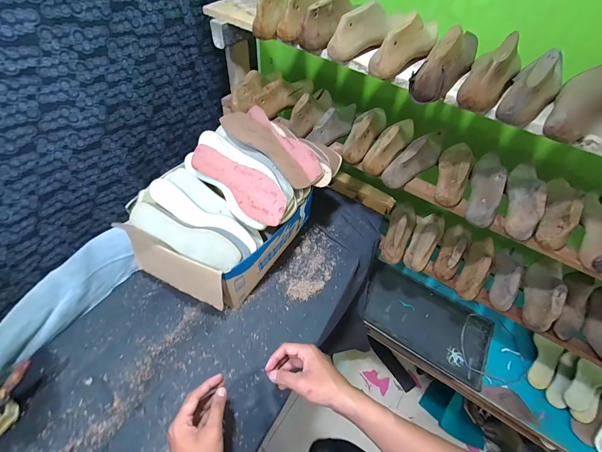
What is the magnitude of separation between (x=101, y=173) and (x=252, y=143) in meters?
0.409

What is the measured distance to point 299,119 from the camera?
69.0cm

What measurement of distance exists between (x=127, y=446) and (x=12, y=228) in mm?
509

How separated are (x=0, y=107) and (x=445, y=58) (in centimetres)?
76.9

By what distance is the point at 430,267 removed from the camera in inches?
31.29

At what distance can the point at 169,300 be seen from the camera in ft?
2.247

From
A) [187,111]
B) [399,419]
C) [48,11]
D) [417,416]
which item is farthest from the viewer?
[417,416]

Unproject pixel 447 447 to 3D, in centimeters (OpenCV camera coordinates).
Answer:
(19.4, 29.2, 37.1)

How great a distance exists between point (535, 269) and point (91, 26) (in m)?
1.192

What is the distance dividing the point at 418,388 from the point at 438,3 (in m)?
1.525

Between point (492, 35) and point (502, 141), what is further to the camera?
point (502, 141)

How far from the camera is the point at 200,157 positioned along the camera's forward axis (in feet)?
1.962

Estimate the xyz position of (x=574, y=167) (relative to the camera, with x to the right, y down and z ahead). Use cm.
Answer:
(70.2, -14.9, 72.2)

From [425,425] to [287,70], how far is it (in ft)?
5.386

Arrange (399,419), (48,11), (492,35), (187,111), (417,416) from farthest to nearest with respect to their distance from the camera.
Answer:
(417,416) → (187,111) → (492,35) → (48,11) → (399,419)

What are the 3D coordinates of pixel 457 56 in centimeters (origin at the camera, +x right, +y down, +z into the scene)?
(27.0, -29.2, 48.6)

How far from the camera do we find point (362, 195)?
0.922 meters

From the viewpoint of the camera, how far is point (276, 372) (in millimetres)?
446

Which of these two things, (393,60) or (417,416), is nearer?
(393,60)

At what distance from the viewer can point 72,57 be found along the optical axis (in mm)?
535

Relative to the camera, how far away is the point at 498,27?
2.096 ft

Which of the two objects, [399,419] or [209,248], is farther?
[209,248]

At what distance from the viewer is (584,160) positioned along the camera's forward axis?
66.6cm
